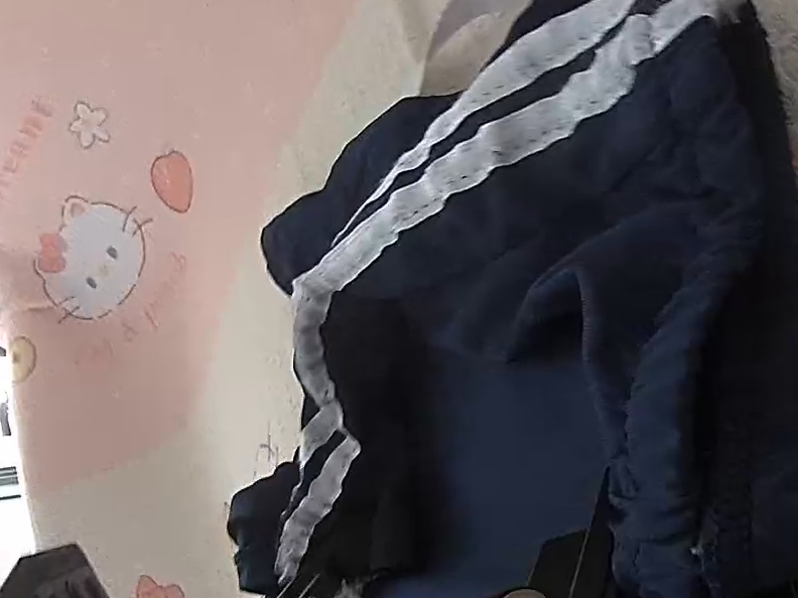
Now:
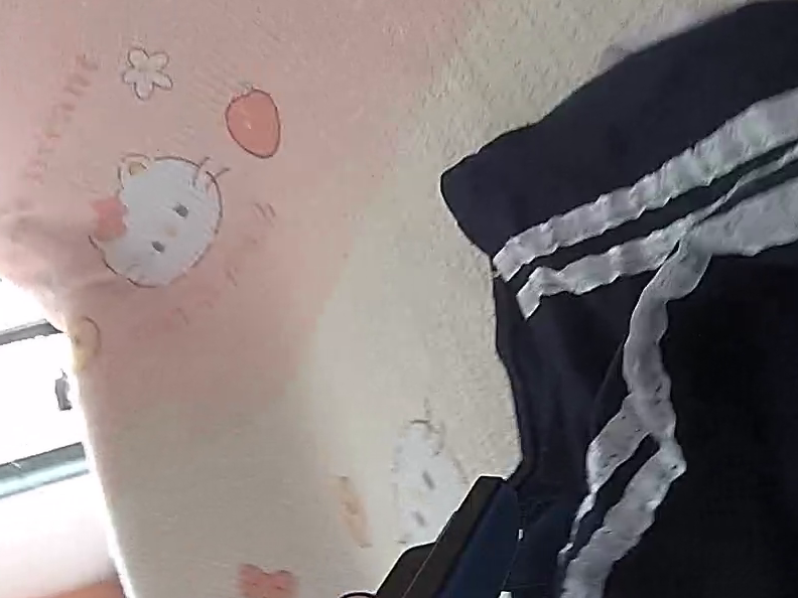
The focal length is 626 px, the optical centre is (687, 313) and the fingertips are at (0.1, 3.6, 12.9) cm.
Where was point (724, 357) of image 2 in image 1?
[388, 367]
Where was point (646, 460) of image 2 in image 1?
[337, 446]
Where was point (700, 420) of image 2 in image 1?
[362, 414]
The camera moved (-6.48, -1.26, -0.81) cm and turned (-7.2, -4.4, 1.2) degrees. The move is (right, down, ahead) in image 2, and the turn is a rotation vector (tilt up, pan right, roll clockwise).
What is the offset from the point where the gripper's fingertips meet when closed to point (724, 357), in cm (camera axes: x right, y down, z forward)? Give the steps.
In image 1: (388, 367)
Lens distortion: significant, but it mostly cancels in the depth
With the camera's turn undone = (388, 367) rotated by (7.2, 4.4, -1.2) degrees = (446, 293)
Parallax in x = 446 - 724 = -278 px
Pixels from centre = 446 - 687 = -241 px
Depth = (focal length × move right - pixels from centre × move ahead) / parallax = (626 × (-6.48) - (-241) × (-0.81)) / (-278) = (-4056.48 - 195.21) / (-278) = -4251.69 / (-278) = 15.3 cm
Right of the camera = (x - centre x) × depth / focal length = (724 - 687) × 15.3 / 626 = 0.9 cm
Down from the camera = (y - centre y) × depth / focal length = (357 - 313) × 15.3 / 626 = 1.1 cm
From the fingertips = (right, down, depth) - fingertips = (0.9, 1.1, 15.3) - (0.1, 3.6, 12.9) = (0.8, -2.5, 2.4) cm
Is that point where the fingertips would close? no
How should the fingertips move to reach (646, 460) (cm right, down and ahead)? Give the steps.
In image 1: (337, 446)
Lens distortion: too large to triangulate
Depth ≈ 14.8 cm
Right of the camera = (x - centre x) × depth / focal length = (646 - 687) × 14.8 / 626 = -1.0 cm
Down from the camera = (y - centre y) × depth / focal length = (460 - 313) × 14.8 / 626 = 3.5 cm
From the fingertips = (right, down, depth) - fingertips = (-1.0, 3.5, 14.8) - (0.1, 3.6, 12.9) = (-1.1, -0.1, 1.9) cm
Is that point where the fingertips would close? no
